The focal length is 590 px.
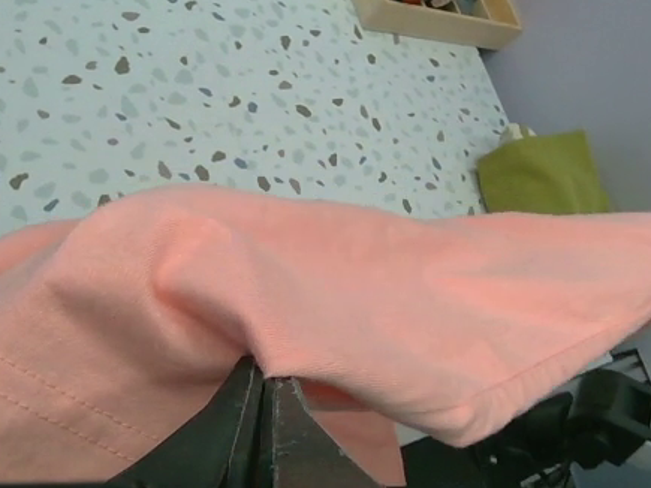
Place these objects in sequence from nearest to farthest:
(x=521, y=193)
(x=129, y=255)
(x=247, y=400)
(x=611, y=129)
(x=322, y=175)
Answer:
(x=247, y=400), (x=129, y=255), (x=322, y=175), (x=521, y=193), (x=611, y=129)

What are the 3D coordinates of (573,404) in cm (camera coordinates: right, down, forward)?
(25.5, 16.6, 60.1)

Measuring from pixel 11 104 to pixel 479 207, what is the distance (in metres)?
0.59

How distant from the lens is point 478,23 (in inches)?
36.52

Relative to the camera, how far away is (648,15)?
843 mm

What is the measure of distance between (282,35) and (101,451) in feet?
2.22

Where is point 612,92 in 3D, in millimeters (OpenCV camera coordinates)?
(423, -223, 886)

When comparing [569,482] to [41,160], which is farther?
[569,482]

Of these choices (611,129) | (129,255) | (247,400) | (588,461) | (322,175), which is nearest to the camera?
(247,400)

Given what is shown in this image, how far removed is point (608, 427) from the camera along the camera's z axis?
1.868ft

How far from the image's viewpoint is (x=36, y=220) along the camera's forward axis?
19.25 inches

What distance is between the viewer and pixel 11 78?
0.53 metres

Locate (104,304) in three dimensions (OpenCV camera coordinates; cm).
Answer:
(-5.6, 1.5, 14.4)

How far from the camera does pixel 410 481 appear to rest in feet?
1.90

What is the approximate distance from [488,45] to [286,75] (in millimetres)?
440

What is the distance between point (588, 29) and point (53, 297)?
955 mm

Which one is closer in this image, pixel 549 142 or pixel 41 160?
pixel 41 160

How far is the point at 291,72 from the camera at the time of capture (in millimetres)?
730

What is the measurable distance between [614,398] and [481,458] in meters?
0.15

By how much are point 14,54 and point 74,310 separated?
496mm

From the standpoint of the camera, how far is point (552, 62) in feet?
3.13

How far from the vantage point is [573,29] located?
92.5 cm

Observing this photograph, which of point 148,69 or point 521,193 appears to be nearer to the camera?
point 148,69
